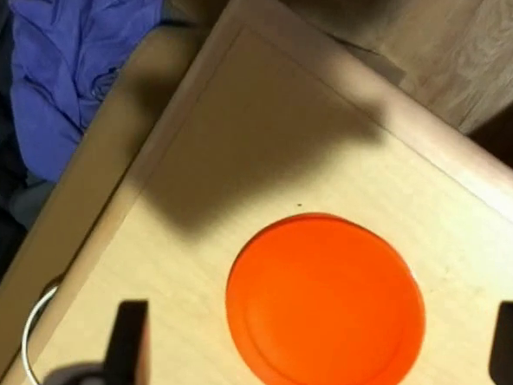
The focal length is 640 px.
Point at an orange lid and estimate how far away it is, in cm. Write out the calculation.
Pixel: (323, 297)
Opposite edges: (233, 267), (415, 358)
Size in the image = sqrt((415 - 233)^2 + (358 - 267)^2) = 203 px
Physical size ≈ 15.3 cm
Depth = focal length * physical size / size in the image = 640 * 15.3 / 203 = 48.2 cm
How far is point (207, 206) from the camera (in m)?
0.513
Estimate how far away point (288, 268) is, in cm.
49.1
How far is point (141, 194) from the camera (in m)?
0.533
